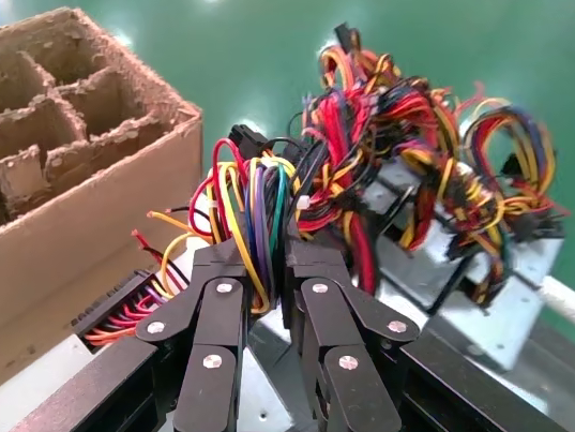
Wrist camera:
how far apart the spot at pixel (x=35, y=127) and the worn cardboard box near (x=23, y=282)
19.2 cm
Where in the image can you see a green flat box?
not found
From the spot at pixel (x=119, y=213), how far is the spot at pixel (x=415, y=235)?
29.9 cm
